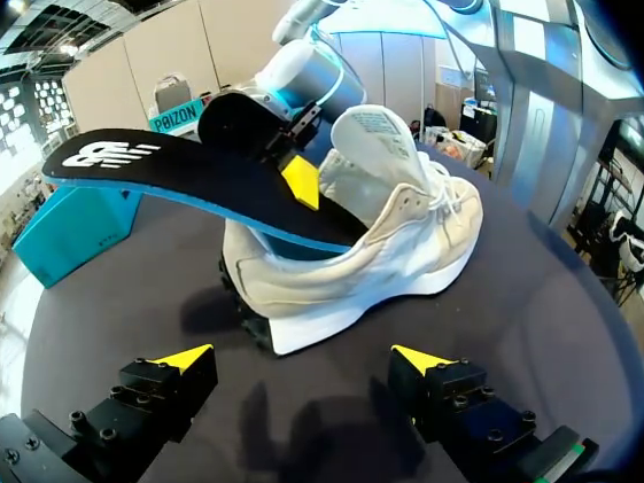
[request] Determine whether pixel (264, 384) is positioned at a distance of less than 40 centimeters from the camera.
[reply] yes
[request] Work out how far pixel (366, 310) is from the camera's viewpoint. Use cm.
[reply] 19.8 centimeters
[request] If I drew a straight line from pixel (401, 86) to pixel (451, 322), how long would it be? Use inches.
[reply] 107.7 inches
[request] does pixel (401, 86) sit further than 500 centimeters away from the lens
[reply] no
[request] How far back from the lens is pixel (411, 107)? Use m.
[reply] 2.348 meters
